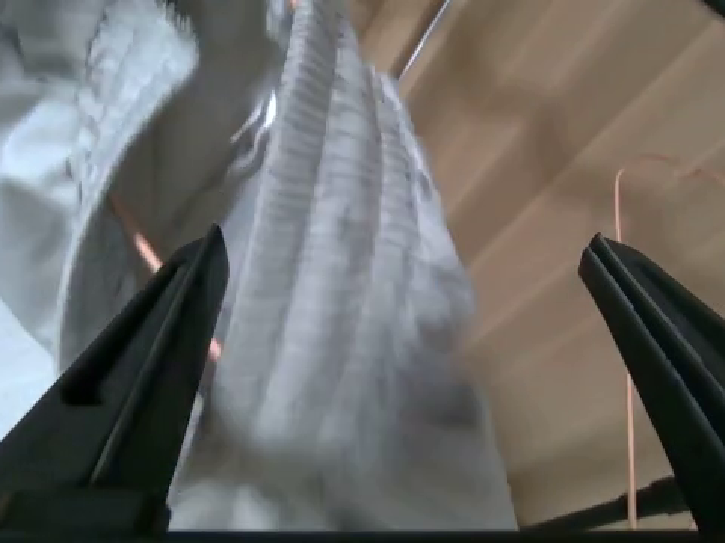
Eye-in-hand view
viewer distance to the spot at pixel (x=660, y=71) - 508 mm
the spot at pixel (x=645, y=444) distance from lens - 752 mm
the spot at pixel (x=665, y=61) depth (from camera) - 501 mm
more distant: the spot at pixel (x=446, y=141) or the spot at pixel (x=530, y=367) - the spot at pixel (x=530, y=367)
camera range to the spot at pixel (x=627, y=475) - 805 mm
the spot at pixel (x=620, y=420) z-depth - 757 mm
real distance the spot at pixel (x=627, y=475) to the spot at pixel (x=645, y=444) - 90 mm
